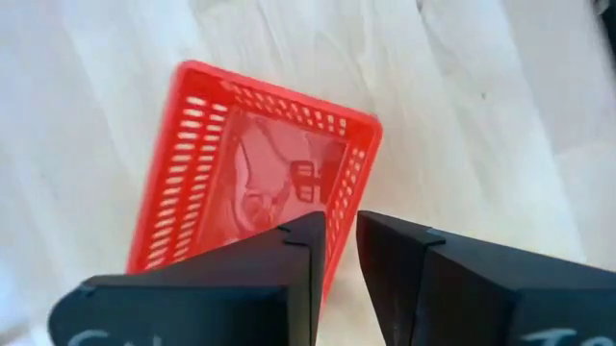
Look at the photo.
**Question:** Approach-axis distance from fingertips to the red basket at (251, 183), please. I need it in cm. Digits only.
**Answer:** 11.1

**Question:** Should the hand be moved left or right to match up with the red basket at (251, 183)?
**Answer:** left

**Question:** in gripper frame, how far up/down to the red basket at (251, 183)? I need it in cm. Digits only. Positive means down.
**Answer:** 2.5

